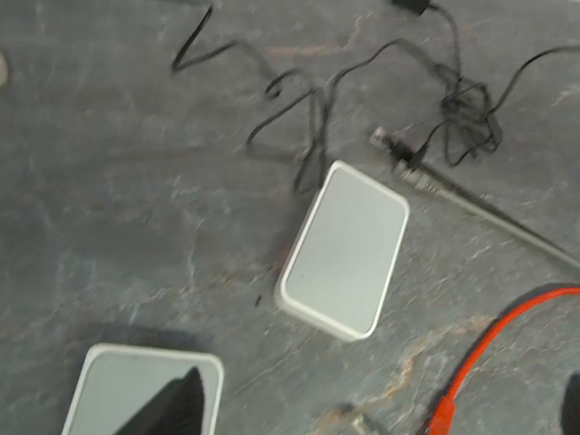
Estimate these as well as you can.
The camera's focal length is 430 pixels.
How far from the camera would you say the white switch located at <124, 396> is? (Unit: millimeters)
266
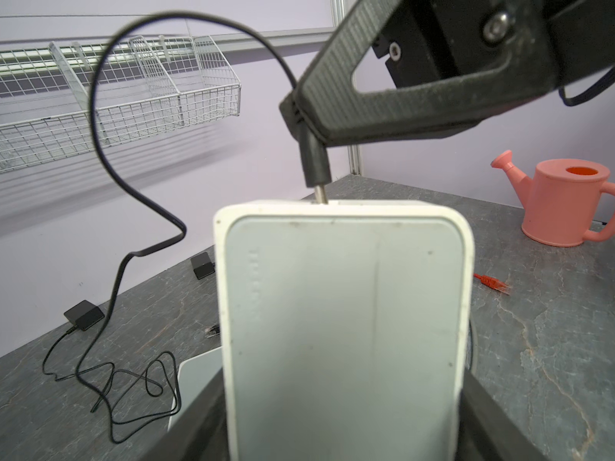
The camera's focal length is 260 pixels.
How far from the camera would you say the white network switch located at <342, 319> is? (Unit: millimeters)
68
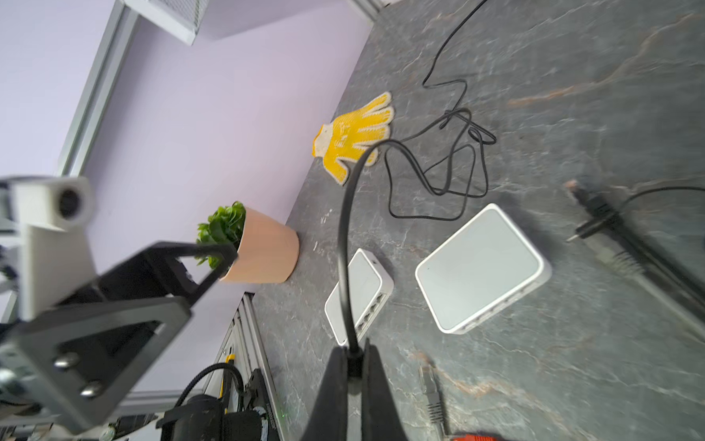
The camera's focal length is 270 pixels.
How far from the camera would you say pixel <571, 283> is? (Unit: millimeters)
203
